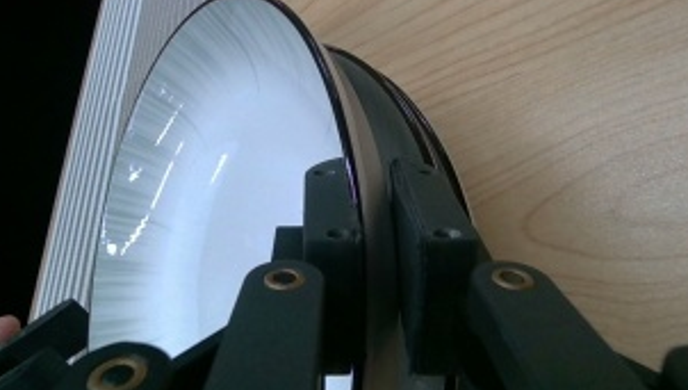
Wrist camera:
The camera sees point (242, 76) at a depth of 18.1 centimeters.
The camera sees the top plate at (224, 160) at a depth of 19.8 centimeters.
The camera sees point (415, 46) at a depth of 17.2 centimeters.
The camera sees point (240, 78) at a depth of 18.3 centimeters.
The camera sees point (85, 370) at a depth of 5.4 centimeters.
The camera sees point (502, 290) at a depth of 6.7 centimeters.
